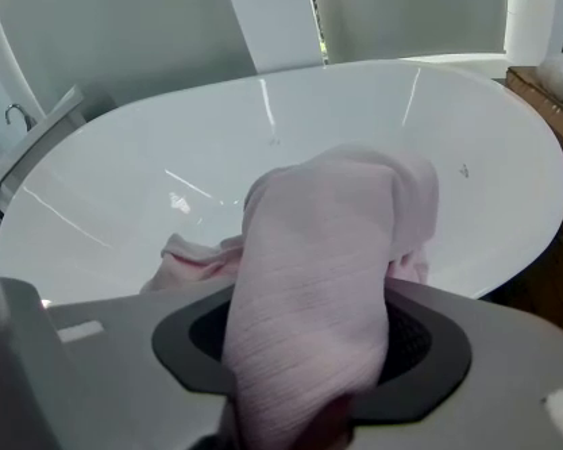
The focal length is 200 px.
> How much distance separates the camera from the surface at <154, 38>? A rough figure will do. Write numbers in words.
fifty-two centimetres
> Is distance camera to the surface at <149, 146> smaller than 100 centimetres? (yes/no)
yes
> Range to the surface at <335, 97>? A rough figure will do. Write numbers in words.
forty-five centimetres
